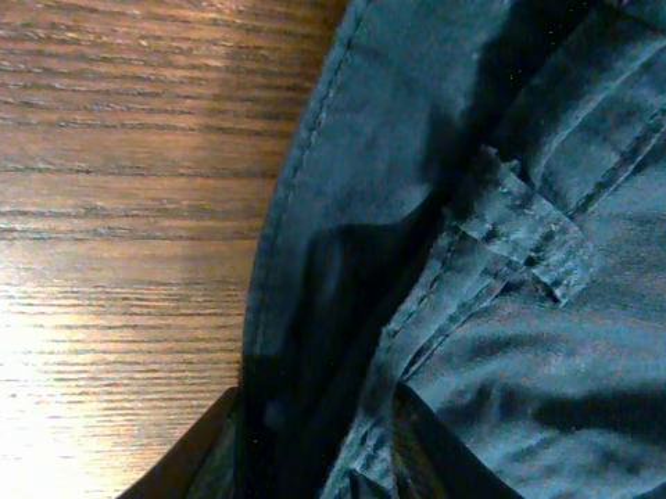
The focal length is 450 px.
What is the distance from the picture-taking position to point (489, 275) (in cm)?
9.1

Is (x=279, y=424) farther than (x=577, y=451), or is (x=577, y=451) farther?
(x=577, y=451)

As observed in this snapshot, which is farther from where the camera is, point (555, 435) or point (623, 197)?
point (555, 435)

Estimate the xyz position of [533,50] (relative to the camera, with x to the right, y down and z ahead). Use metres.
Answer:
(0.036, -0.036, 0.081)

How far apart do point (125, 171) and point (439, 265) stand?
0.06 metres

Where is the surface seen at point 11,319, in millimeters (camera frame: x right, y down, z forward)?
(-60, 13, 82)

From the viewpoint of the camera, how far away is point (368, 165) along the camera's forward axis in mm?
82

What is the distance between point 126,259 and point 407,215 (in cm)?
5.3

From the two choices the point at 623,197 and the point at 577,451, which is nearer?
the point at 623,197

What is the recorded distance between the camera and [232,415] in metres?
0.08

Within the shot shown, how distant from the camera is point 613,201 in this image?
0.318 ft

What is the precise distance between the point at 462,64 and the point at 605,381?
95 millimetres

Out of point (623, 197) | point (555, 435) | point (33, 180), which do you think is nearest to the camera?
point (33, 180)

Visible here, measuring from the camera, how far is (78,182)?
76 millimetres

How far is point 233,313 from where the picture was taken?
0.09 m

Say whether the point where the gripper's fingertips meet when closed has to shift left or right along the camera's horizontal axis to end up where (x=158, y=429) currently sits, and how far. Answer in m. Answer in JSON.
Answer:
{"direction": "left", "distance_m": 0.035}

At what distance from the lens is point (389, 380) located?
9.2cm

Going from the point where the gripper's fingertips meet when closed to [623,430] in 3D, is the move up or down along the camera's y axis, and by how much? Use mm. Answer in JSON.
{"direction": "down", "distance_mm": 18}

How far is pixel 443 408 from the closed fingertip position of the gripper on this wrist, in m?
0.03

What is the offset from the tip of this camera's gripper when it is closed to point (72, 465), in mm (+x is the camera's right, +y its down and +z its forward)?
(-54, 13, 1)

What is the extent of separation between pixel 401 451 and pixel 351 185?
0.159ft

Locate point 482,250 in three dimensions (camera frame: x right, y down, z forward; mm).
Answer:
(29, 0, 89)

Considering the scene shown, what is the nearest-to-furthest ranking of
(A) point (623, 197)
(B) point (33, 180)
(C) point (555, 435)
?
1. (B) point (33, 180)
2. (A) point (623, 197)
3. (C) point (555, 435)

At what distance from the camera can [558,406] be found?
12.0 centimetres

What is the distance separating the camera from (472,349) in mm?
102

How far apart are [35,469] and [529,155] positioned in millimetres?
120
